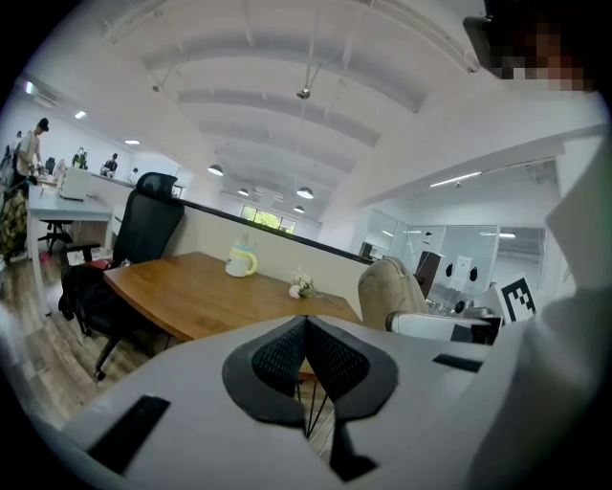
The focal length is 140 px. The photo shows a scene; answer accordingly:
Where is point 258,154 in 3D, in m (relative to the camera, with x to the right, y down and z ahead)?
(-1.635, -3.040, 4.288)

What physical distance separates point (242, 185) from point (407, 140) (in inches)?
236.06

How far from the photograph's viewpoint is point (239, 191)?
5.659 m

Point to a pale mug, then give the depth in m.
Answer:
(241,260), 0.661 m

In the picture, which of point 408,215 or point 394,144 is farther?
point 408,215

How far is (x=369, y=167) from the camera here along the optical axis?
9.494 ft

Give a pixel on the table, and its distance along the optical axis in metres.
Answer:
[182, 292], 0.374 metres

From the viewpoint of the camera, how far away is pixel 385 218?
3.636 m

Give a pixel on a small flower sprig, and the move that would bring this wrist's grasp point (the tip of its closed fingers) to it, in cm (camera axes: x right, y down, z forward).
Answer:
[303, 284], offset (-2.4, 14.1, 56.5)

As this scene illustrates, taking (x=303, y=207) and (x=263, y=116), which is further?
(x=303, y=207)

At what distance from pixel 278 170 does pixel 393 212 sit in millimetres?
4184

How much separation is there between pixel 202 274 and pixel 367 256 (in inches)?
95.95

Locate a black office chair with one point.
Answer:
(143, 230)

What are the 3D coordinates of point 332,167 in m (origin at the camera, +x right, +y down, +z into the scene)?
(0.790, -2.383, 4.154)

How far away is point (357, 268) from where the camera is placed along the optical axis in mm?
932

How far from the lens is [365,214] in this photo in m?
3.510

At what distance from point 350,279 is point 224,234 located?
858 mm

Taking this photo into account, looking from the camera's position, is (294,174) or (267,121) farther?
(294,174)

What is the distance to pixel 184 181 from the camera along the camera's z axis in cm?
375.0

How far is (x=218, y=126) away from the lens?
3.152 m

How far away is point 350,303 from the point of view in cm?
91.7
